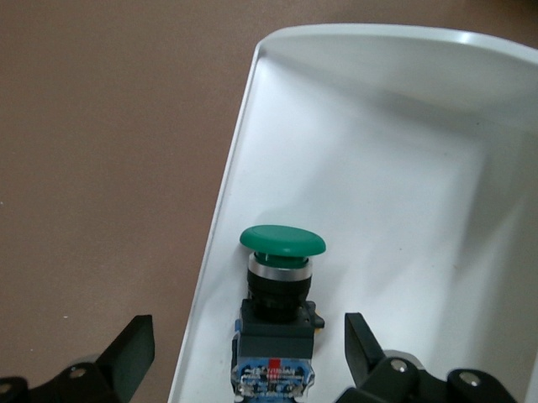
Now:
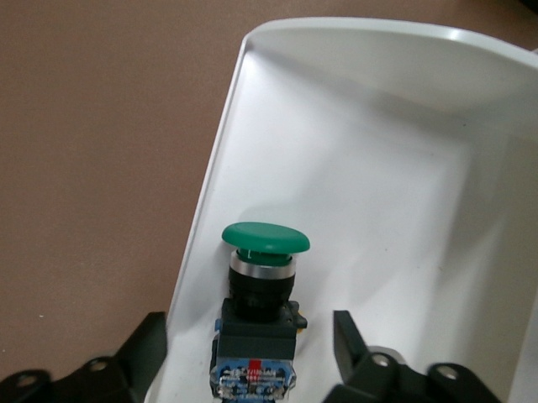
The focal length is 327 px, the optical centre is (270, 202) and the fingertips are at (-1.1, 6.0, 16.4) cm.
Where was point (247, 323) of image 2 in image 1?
[266, 323]
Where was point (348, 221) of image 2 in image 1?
[362, 221]
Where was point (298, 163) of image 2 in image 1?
[311, 166]
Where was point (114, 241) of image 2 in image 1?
[133, 244]
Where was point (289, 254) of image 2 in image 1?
[306, 257]
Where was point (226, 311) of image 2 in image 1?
[245, 312]
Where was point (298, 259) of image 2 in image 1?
[314, 261]
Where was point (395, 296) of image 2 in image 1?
[410, 295]
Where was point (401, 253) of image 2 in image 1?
[416, 253]
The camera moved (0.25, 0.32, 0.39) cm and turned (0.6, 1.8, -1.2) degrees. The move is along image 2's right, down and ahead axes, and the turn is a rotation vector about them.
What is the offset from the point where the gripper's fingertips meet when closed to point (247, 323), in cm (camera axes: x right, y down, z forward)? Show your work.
In image 1: (266, 323)
Lens distortion: small
With the camera's turn undone = (266, 323) rotated by (-0.6, -1.8, 1.2) degrees = (253, 327)
Shift in x = 253 - 247 = 6 px, too small to triangulate
Depth ~ 13.9 cm
Right of the camera = (x - centre x) * depth / focal length = (247 - 270) * 13.9 / 327 = -1.0 cm
Down from the camera = (y - centre y) * depth / focal length = (323 - 202) * 13.9 / 327 = 5.1 cm
Offset = (right, down, depth) - fingertips = (-1.0, 5.1, 13.9) - (-1.1, 6.0, 16.4) = (0.1, -0.9, -2.5) cm
Would the fingertips close on that exact spot? maybe
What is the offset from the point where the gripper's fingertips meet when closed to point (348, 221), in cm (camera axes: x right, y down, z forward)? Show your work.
In image 1: (362, 221)
Lens distortion: small
With the camera's turn undone = (362, 221) rotated by (-0.6, -1.8, 1.2) degrees = (351, 226)
Shift in y = 226 - 221 = 5 px, too small to triangulate
Depth ~ 18.2 cm
Right of the camera = (x - centre x) * depth / focal length = (348 - 270) * 18.2 / 327 = 4.3 cm
Down from the camera = (y - centre y) * depth / focal length = (221 - 202) * 18.2 / 327 = 1.1 cm
Offset = (right, down, depth) - fingertips = (4.3, 1.1, 18.2) - (-1.1, 6.0, 16.4) = (5.4, -4.9, 1.8) cm
Would the fingertips close on that exact spot? no
